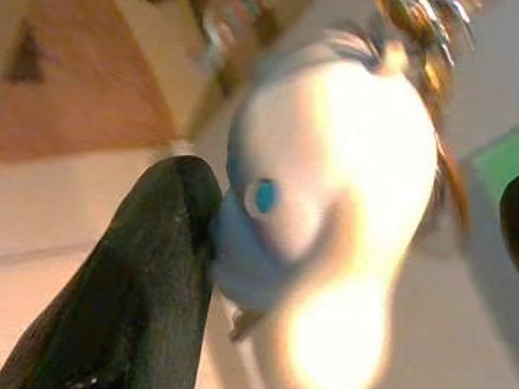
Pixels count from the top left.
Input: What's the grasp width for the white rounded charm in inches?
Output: Best guess: 1.1 in.
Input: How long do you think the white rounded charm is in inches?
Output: It's 2.0 in long.
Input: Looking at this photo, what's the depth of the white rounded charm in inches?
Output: Around 3.1 in.
